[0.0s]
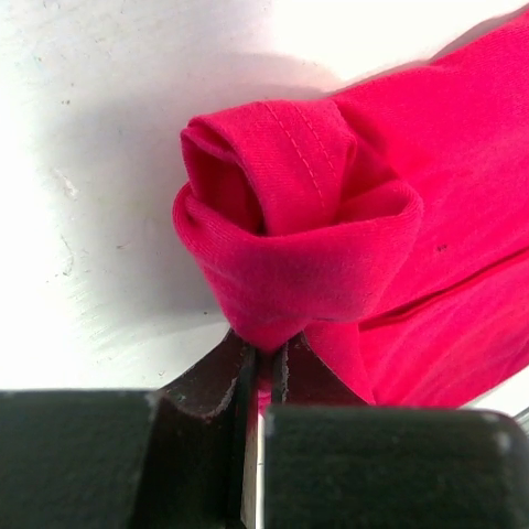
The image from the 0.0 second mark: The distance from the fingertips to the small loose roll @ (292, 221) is 5 centimetres.
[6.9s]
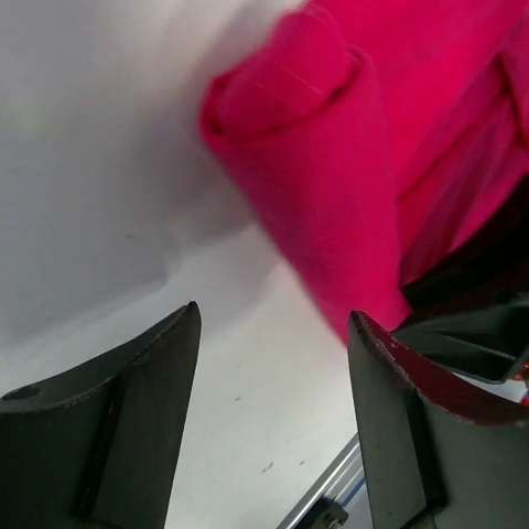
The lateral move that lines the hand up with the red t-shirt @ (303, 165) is 1 centimetre right.
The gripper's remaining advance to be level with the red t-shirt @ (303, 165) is 3 centimetres.
